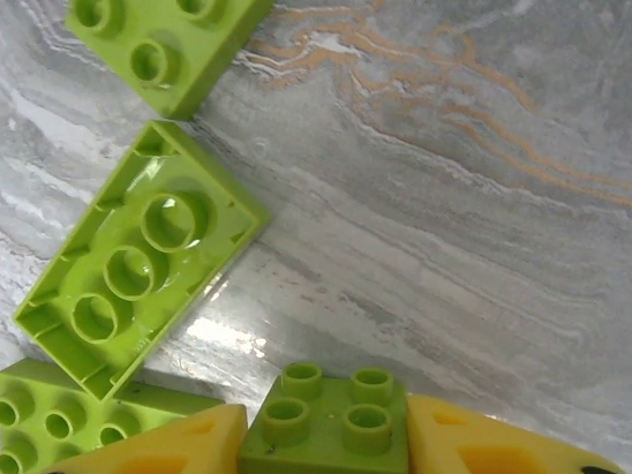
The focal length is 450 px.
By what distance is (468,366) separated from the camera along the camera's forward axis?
10.3cm

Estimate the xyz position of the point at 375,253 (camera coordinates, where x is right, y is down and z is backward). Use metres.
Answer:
(0.013, 0.004, -0.103)

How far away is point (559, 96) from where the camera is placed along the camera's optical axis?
0.293 feet

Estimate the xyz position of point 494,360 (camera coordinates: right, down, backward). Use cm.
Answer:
(4.1, 2.8, -10.1)

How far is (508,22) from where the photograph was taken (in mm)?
89

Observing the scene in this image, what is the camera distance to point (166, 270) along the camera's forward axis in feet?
0.343

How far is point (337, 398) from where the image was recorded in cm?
10.0

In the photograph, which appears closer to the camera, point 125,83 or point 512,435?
point 512,435

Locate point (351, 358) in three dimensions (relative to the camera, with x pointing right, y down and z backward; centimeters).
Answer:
(0.9, 2.9, -10.8)

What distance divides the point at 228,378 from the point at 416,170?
0.071m

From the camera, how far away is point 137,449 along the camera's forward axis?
0.070m

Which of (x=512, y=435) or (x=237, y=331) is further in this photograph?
(x=237, y=331)

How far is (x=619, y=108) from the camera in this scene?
87 millimetres

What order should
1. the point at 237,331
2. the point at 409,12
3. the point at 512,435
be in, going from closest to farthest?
the point at 512,435 → the point at 409,12 → the point at 237,331

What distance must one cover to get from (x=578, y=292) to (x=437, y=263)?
0.098 ft

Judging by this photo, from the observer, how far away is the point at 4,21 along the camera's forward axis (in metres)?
0.112

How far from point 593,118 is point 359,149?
0.153 feet

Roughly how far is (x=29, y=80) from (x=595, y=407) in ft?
0.510

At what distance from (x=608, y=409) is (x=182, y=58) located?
4.69 inches

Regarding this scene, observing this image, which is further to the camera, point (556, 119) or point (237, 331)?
point (237, 331)

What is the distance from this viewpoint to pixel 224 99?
0.340ft

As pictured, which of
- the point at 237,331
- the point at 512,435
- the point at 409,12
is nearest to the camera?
the point at 512,435
